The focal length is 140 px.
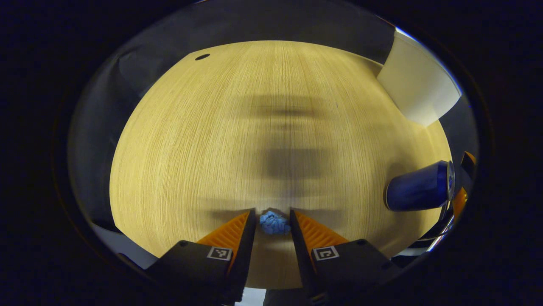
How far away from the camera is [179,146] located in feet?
0.55

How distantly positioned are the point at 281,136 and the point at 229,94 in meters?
0.12

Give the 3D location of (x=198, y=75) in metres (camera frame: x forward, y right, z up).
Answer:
(0.223, -0.165, 0.205)

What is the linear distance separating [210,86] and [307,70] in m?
0.19

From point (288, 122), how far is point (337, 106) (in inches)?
3.56

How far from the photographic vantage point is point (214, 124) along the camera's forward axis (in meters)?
0.18

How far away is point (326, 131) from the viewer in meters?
0.17

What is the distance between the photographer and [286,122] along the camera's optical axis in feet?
0.57

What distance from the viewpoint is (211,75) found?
21.7cm

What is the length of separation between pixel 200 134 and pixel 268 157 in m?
0.11

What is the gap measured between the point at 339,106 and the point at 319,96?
3.7 cm

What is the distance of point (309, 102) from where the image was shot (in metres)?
0.18

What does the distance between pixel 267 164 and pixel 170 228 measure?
0.595 feet

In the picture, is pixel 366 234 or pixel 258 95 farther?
pixel 258 95

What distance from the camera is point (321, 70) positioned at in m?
0.22

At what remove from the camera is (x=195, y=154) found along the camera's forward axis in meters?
0.16

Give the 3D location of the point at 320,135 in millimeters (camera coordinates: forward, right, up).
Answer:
(169, 64, 30)

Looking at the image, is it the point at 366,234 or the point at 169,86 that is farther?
the point at 169,86

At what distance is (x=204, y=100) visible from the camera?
19.0 cm

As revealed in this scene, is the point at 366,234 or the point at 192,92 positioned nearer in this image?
the point at 366,234

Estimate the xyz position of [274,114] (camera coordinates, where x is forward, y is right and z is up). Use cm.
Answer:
(17.9, 0.4, 6.5)
